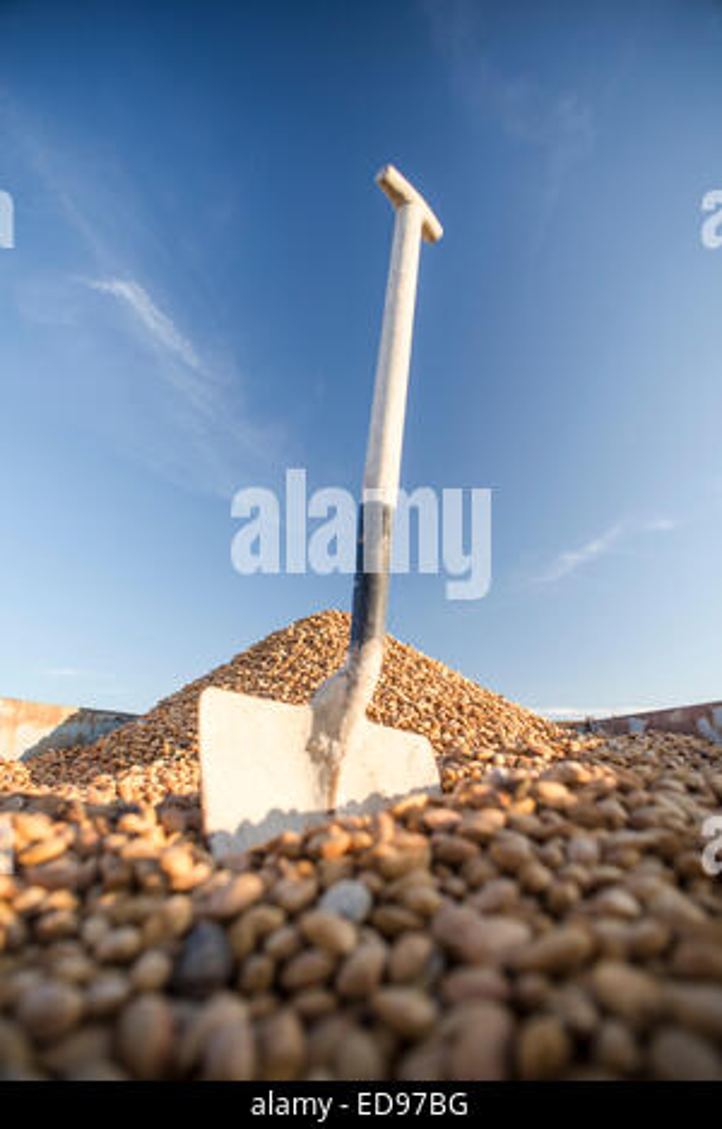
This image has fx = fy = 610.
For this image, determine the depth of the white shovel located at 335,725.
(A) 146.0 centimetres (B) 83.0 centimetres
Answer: B
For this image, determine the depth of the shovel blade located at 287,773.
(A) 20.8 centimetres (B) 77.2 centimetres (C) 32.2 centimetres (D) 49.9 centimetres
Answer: B
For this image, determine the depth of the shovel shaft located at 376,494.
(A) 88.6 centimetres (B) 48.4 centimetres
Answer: A
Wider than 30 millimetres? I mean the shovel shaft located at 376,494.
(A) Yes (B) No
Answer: A
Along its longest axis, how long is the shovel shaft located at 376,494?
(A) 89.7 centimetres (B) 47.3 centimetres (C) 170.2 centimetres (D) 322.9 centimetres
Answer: A
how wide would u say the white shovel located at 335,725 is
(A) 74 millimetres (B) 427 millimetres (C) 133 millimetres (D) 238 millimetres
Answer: D
